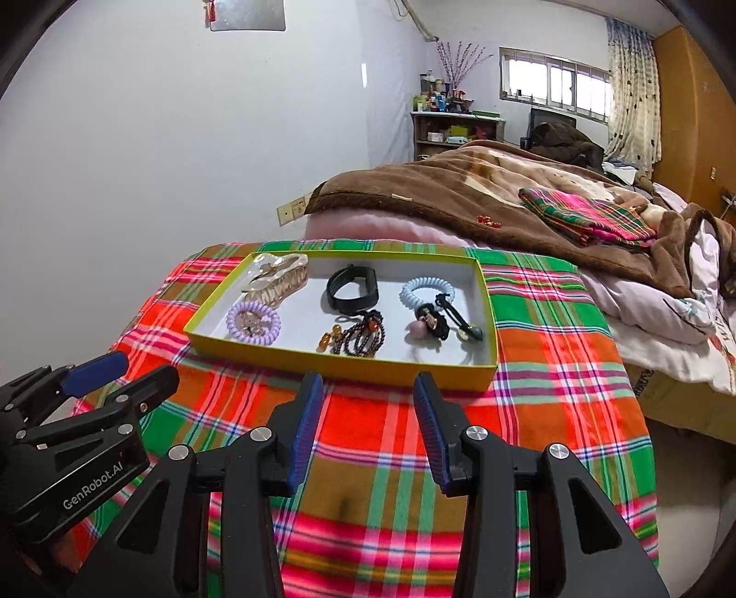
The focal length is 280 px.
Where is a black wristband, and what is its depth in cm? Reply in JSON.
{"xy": [346, 306], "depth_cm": 27.7}
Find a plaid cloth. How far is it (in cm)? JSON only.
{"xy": [369, 526], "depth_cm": 13.3}
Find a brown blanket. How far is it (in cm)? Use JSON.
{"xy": [453, 187], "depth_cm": 59.9}
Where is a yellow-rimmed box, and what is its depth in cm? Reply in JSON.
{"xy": [458, 366], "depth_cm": 18.3}
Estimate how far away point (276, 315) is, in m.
0.275
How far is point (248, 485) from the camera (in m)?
0.056
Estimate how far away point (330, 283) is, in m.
0.299
